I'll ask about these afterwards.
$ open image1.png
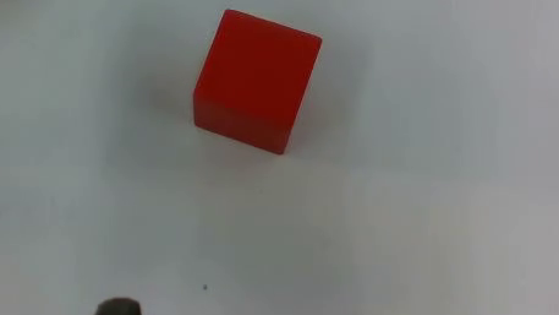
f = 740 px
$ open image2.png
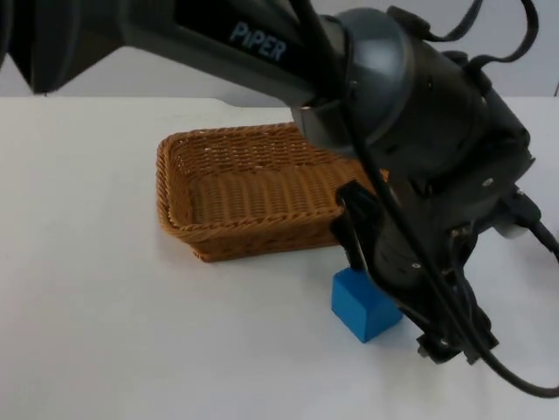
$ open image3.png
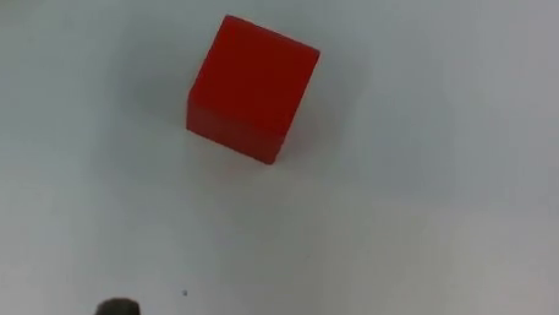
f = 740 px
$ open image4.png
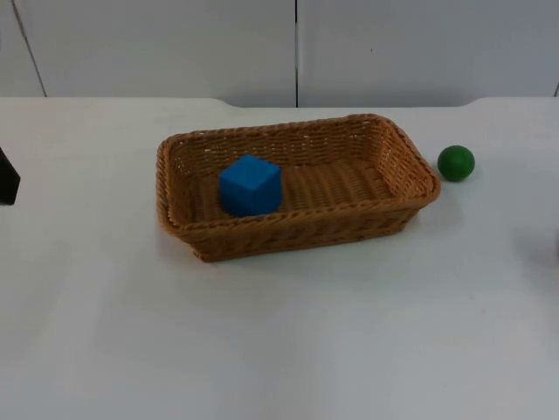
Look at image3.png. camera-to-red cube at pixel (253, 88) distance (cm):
34.1
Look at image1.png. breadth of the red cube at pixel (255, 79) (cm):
4.9
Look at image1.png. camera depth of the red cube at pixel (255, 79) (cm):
34.4
